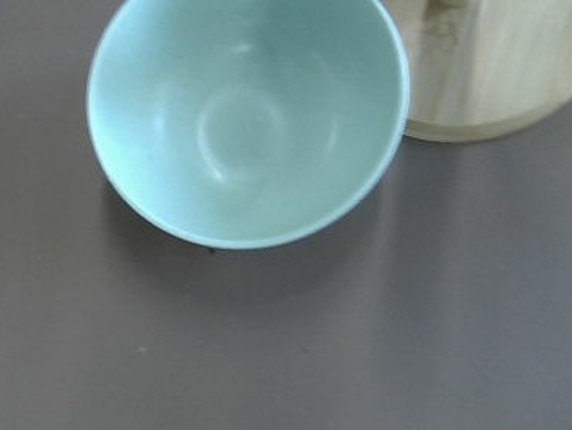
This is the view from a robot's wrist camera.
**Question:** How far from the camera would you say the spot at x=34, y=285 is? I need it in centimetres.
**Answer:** Close to 34.8 cm.

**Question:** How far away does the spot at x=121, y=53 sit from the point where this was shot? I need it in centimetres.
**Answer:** 31.4 cm or so.

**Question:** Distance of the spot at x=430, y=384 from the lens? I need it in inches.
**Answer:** Roughly 13.2 in from the viewpoint.

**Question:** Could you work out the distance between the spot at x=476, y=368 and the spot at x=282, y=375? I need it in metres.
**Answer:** Somewhere around 0.088 m.

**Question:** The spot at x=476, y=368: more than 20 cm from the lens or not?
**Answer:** yes

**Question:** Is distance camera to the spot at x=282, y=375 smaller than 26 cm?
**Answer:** no

